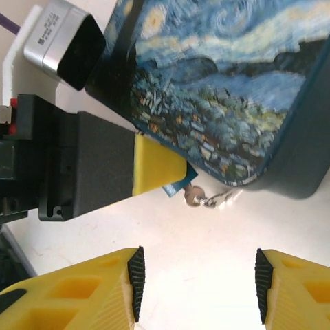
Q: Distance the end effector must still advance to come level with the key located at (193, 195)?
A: 4in
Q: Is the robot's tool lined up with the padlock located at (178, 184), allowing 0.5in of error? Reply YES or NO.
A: NO
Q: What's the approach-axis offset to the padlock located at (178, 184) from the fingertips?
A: 3in
